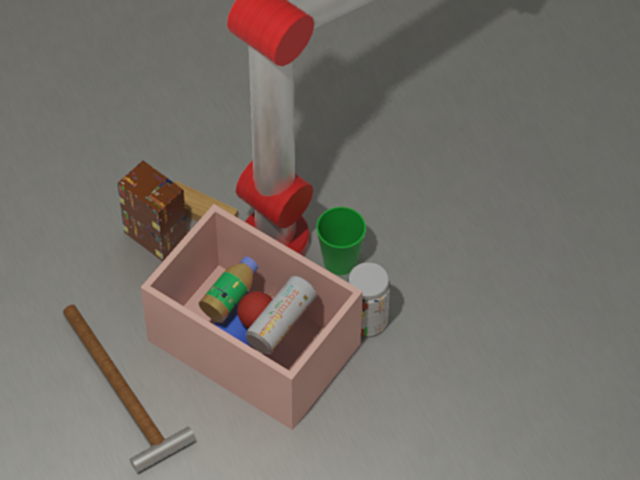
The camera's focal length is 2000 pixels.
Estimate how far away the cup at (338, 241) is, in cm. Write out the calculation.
Actual size ≈ 7.3 cm
Endpoints: (319, 241), (362, 241)
Size in pixels = 362 − 319 = 43 px
Distance from the camera = focal length × actual size / size in pixels = 2000 × 7.3 / 43 = 339.5 cm
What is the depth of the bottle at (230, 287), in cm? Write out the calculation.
Actual size ≈ 11.9 cm
Endpoints: (208, 315), (253, 260)
Size in pixels = √((253 − 208)² + (315 − 260)²) = 71 px
Distance from the camera = focal length × actual size / size in pixels = 2000 × 11.9 / 71 = 335.2 cm
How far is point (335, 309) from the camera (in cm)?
333.4
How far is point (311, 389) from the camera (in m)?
3.284
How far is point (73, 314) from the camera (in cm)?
339.6
